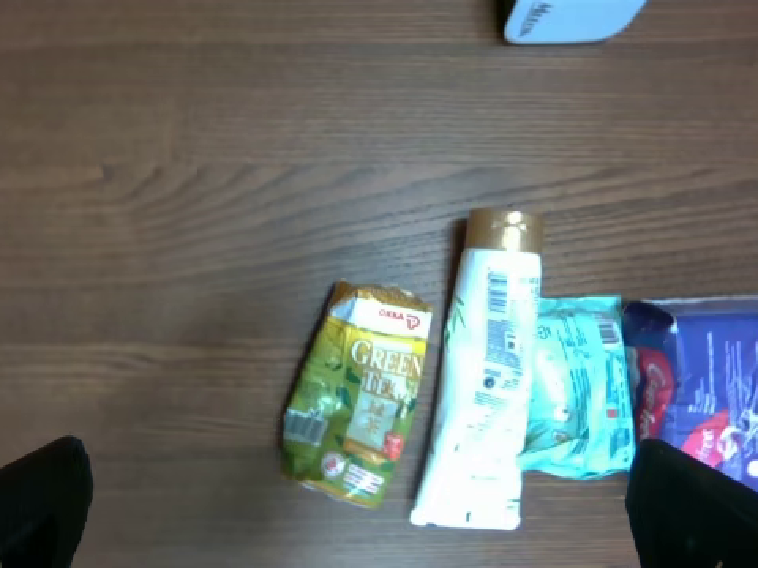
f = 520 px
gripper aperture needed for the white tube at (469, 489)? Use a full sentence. To grasp the white tube at (469, 489), the gripper must open about 5.3 cm.
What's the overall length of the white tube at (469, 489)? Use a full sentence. The longest measurement of the white tube at (469, 489) is around 20.8 cm.
